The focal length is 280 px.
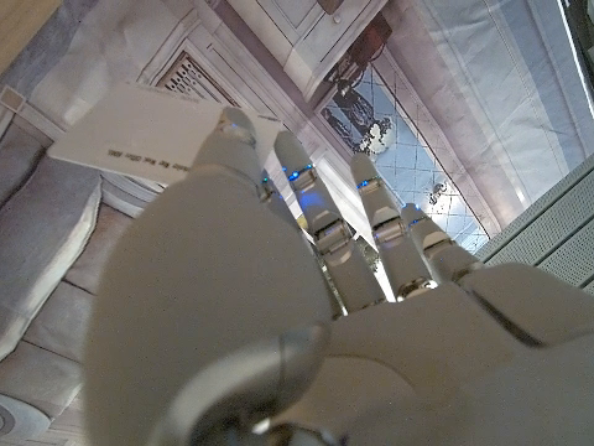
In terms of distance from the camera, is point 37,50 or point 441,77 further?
point 441,77

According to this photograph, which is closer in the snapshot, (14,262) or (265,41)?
(265,41)

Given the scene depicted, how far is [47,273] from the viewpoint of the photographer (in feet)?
1.789

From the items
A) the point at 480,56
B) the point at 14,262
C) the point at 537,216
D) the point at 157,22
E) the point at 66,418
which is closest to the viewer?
the point at 157,22

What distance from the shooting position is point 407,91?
49.7cm

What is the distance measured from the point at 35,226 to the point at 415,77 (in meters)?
0.698

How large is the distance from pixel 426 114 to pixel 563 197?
4.351 ft

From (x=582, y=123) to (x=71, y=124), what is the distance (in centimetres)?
99.7

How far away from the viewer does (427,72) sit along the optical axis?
1.603ft

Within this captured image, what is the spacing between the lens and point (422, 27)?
1.524 feet

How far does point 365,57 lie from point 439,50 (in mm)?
141

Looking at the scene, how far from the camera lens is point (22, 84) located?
17.98 inches

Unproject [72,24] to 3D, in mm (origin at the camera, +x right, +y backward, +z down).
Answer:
(-308, -438, -254)

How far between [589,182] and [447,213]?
1261 mm

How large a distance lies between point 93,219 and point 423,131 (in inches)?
24.66

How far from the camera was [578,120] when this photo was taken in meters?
0.549

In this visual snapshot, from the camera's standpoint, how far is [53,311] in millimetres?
572

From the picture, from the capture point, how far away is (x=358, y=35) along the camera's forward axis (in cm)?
46.3

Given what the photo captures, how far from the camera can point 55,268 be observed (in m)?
0.545

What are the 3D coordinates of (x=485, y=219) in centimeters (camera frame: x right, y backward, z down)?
(46.2, -61.6, -0.7)

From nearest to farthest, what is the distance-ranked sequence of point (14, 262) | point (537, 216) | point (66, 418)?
point (14, 262) < point (66, 418) < point (537, 216)

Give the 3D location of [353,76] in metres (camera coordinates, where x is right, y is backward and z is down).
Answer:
(0.103, -0.485, -0.238)
